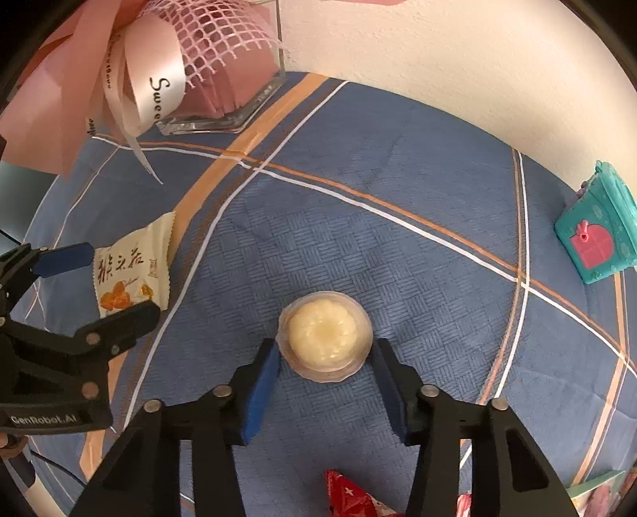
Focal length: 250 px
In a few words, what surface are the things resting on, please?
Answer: A table with a blue checked cloth
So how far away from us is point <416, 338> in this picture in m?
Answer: Depth: 0.119 m.
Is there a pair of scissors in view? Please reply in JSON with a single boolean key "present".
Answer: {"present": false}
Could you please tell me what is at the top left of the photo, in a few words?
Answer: A pink wrapped bouquet with ribbon
